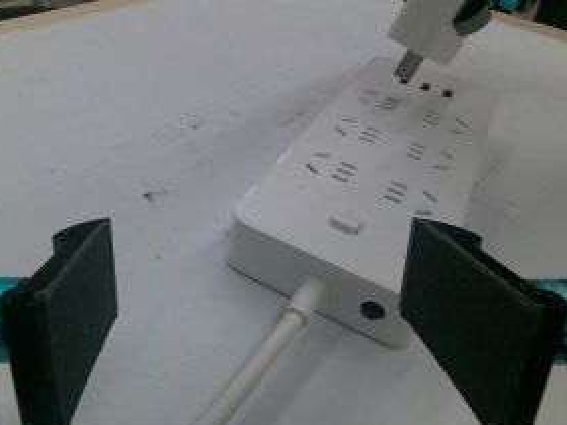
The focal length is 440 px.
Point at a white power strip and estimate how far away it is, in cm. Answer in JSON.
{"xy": [377, 168], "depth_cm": 21.4}
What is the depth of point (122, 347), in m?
0.17
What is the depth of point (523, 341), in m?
0.07
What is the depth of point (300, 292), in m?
0.17
